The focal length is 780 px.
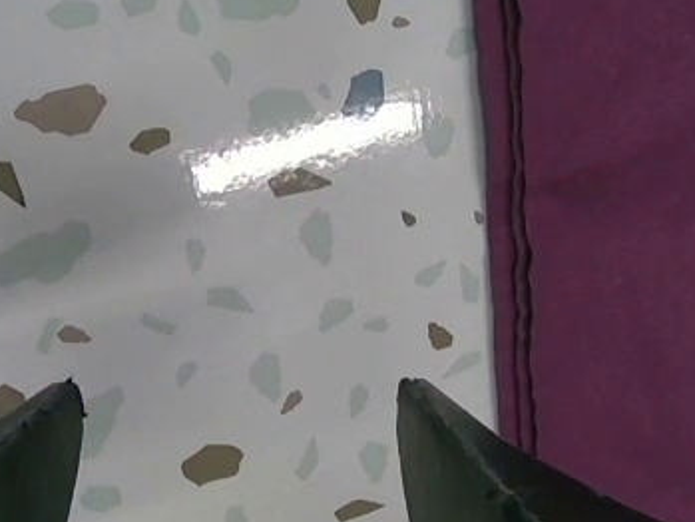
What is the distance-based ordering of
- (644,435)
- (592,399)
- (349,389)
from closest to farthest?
(349,389) < (592,399) < (644,435)

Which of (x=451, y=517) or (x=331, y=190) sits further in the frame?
(x=331, y=190)

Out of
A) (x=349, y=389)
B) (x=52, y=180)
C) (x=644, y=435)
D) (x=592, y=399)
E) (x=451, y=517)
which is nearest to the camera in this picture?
(x=451, y=517)

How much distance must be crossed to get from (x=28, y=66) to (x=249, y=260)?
0.077 meters

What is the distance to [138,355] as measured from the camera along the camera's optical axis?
0.211 metres

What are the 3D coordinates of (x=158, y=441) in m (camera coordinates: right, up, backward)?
(-0.055, -0.053, -0.223)

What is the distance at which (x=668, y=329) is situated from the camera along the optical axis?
0.969 ft

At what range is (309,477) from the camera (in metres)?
0.252

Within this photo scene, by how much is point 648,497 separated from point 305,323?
0.594ft

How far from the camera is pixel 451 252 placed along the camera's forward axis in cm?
24.6

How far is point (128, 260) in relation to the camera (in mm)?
201

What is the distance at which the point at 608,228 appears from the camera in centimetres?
26.2

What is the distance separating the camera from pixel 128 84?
186 mm

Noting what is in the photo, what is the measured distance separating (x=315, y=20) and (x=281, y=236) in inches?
2.31

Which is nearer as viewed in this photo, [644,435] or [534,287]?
[534,287]

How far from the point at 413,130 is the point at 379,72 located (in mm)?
21

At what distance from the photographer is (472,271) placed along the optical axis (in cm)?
25.2

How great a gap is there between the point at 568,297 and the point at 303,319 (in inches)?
3.70

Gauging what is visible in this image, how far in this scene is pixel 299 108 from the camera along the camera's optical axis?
8.17 inches

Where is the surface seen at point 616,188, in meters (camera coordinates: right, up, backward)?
(0.086, 0.023, -0.257)

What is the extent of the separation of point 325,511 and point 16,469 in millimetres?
169

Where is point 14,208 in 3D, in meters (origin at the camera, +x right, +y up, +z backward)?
(-0.082, 0.013, -0.184)
